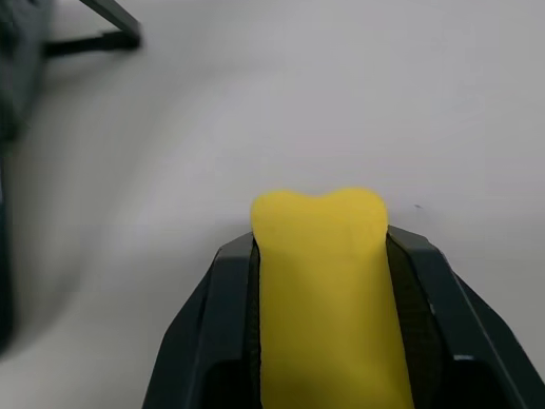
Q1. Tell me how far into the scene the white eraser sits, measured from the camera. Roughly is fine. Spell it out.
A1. Not in this picture

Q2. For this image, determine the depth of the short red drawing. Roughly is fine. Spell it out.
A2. Not found

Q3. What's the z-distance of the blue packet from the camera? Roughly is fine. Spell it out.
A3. No blue packet in view

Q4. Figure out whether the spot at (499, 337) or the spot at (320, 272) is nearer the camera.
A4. The spot at (499, 337)

